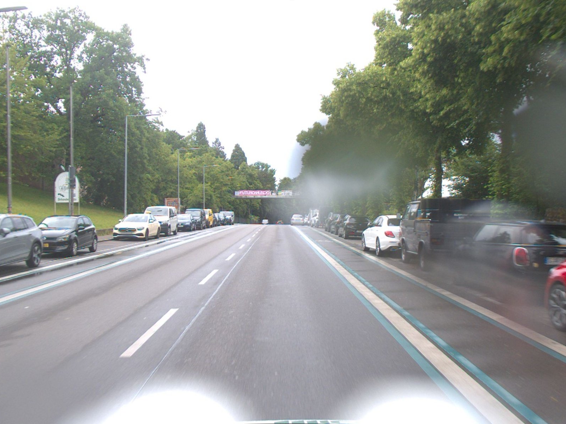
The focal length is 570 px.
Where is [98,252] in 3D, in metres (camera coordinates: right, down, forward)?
(-7.22, 1.51, 22.43)

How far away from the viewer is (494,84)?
19553mm

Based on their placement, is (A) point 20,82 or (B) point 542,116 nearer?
(B) point 542,116

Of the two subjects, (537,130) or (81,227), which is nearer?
(81,227)

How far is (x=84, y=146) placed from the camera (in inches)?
2080

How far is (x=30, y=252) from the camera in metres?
16.2

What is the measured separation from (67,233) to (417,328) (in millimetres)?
16000

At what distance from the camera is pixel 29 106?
44866 mm

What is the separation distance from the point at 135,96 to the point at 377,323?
181 ft

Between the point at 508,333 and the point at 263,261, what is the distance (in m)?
10.4

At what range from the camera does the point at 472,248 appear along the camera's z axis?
11985 mm

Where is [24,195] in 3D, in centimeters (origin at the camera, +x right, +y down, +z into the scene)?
(-2209, -138, 4918)

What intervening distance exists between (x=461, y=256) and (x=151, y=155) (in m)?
49.8

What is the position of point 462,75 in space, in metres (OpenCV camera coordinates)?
(6.79, -4.94, 21.49)

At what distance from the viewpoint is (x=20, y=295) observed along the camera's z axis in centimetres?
1082

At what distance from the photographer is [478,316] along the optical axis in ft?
27.8

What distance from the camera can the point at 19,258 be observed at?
50.8ft

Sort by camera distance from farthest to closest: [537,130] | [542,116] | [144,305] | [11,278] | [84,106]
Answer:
[84,106] → [542,116] → [537,130] → [11,278] → [144,305]

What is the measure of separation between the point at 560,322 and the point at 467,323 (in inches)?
50.2

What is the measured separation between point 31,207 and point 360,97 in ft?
91.8

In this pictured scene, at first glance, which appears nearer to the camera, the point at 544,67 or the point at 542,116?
the point at 544,67

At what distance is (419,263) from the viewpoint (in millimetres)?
17307

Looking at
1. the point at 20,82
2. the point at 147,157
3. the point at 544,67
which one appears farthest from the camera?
the point at 147,157
